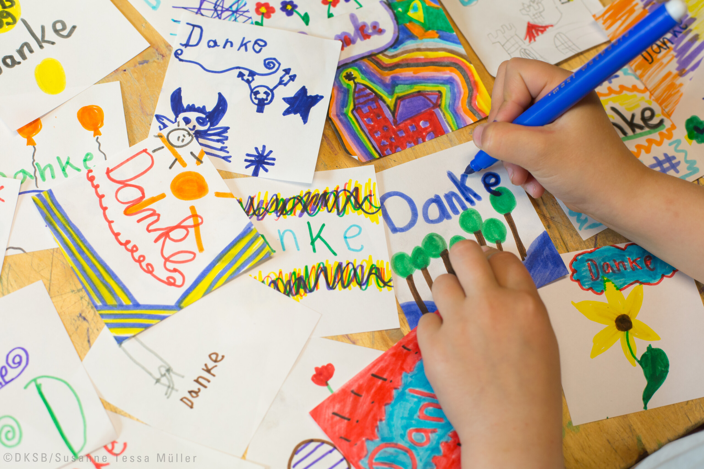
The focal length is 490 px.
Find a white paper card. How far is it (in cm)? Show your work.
Pixel: (199, 346)
Opposite edges: (106, 399), (319, 315)
Size in the image = √((319 - 106)² + (399 - 315)²) = 229 px
Physical size ≈ 14.2 cm
Depth = focal length · physical size / size in the image = 490 · 14.2 / 229 = 30.4 cm
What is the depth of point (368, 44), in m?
0.38
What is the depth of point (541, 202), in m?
0.36
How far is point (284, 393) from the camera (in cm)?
30.9
